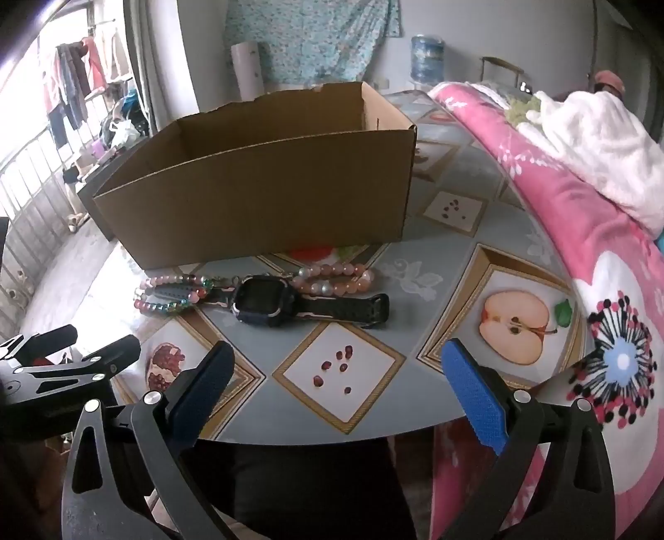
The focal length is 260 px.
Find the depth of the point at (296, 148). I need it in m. Approx. 0.153 m.
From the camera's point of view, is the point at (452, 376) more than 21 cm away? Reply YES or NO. NO.
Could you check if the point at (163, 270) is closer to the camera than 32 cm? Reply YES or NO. YES.
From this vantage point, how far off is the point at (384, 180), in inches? Approx. 7.1 in.
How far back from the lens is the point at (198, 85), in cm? Approx. 121.0 cm.
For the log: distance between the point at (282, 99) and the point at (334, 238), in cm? Approx. 22.1 cm.
